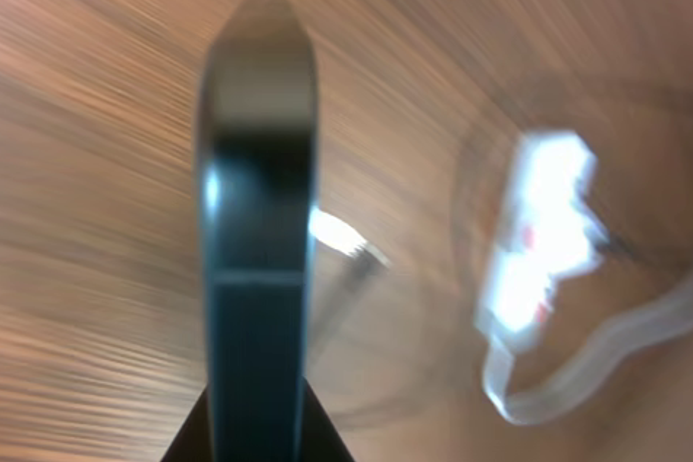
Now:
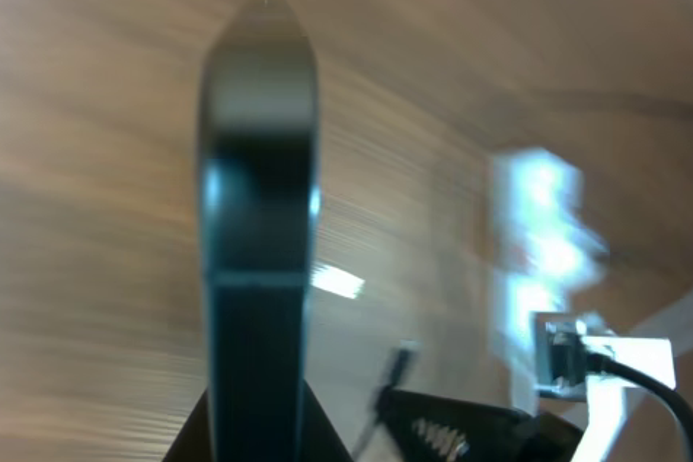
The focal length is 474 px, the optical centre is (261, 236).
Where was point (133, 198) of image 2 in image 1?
[151, 120]
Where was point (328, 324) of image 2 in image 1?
[329, 280]
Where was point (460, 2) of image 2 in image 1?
out of view
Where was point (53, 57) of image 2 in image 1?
out of view
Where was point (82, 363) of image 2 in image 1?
[76, 288]
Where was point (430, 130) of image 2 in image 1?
[467, 94]
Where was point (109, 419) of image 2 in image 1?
[97, 347]
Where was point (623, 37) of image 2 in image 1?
[677, 25]
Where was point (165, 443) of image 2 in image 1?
[150, 378]
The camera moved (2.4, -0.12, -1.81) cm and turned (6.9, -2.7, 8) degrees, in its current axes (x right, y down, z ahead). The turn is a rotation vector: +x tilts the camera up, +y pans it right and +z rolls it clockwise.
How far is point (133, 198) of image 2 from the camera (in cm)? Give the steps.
In image 1: (151, 120)
Lens distortion: small
Without the rotation = (151, 120) rotated by (-6.9, 2.7, -8) degrees = (166, 194)
Parallax in x = 166 − 133 = 33 px
Pixels from centre = 166 − 261 = -95 px
Depth = (focal length × move right − pixels from centre × move ahead) / parallax = (474 × 2.4 − (-95) × (-1.81)) / 33 = (1137.6 − 171.95) / 33 = 965.65 / 33 = 29.3 cm
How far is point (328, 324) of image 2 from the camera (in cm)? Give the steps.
In image 1: (329, 280)
Lens distortion: small
Without the rotation = (329, 280) rotated by (-6.9, 2.7, -8) degrees = (363, 327)
Parallax in x = 363 − 328 = 35 px
Pixels from centre = 363 − 261 = 102 px
Depth = (focal length × move right − pixels from centre × move ahead) / parallax = (474 × 2.4 − 102 × (-1.81)) / 35 = (1137.6 − (-184.62)) / 35 = 1322.22 / 35 = 37.8 cm
